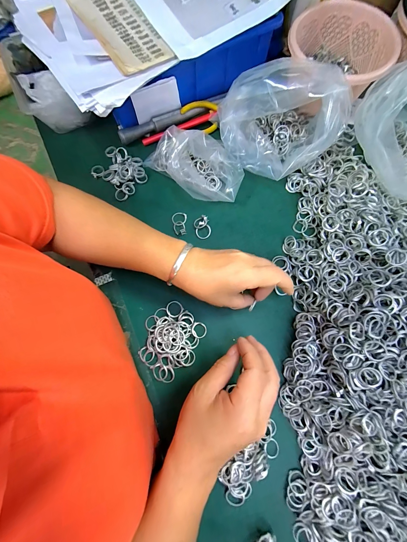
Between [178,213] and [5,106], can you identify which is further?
[5,106]

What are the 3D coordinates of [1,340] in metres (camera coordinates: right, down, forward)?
(-0.132, 0.045, 0.153)

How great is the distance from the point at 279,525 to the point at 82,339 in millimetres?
308

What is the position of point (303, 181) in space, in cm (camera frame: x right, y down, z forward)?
(15.2, -13.6, 35.6)

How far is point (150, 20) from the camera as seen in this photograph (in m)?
0.327

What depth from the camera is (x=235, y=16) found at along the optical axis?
0.322 metres

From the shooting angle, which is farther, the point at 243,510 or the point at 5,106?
the point at 5,106

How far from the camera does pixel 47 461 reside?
5.84 inches

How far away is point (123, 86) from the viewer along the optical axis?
302 millimetres

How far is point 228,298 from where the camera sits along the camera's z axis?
267 millimetres

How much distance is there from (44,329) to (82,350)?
3.8cm

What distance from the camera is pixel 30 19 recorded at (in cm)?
35.0

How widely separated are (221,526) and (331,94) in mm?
523

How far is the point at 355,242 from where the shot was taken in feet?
0.991

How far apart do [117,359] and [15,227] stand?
0.154 metres

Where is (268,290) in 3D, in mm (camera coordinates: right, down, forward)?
(82, 24, 293)

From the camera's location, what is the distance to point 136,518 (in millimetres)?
197

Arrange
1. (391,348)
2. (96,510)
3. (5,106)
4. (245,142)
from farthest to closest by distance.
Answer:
(5,106)
(245,142)
(391,348)
(96,510)

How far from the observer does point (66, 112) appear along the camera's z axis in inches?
14.71

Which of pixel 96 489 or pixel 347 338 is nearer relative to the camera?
pixel 96 489

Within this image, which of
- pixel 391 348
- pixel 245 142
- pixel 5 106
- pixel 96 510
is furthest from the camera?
pixel 5 106

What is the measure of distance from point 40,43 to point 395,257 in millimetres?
551

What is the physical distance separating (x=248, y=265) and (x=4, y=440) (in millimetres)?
218
